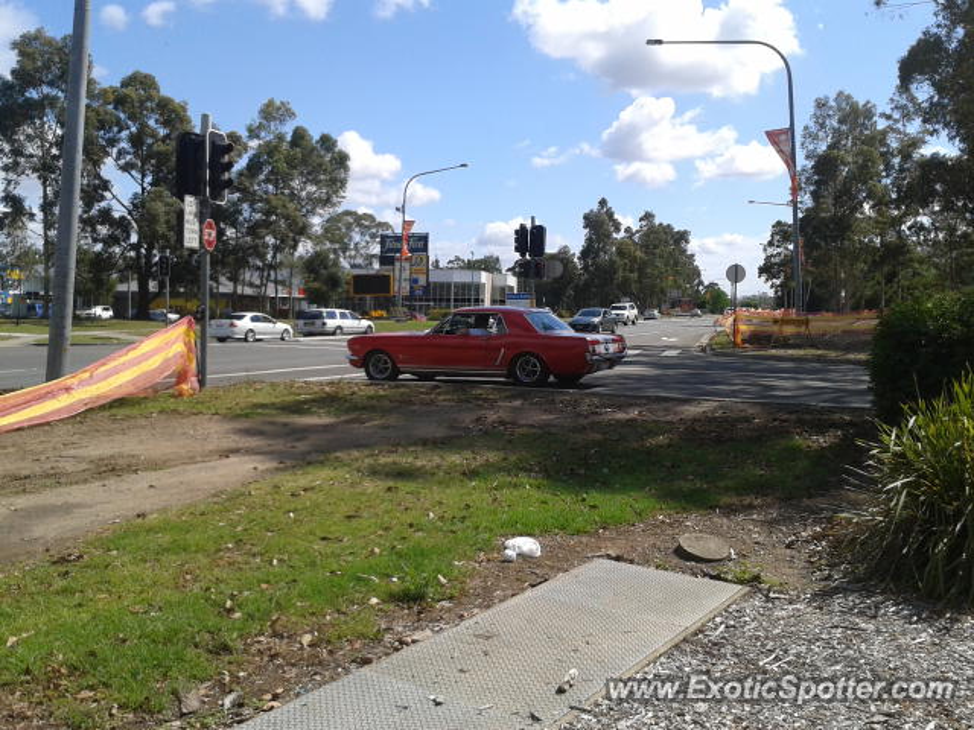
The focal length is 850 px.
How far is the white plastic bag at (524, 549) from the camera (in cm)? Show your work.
Edge pixels: (502, 551), (541, 546)
True size ≈ 25.8 cm
Size in pixels = √((541 - 502)² + (551 - 546)²) = 39 px
Depth = focal length × true size / size in pixels = 850 × 25.8 / 39 = 562.3 cm
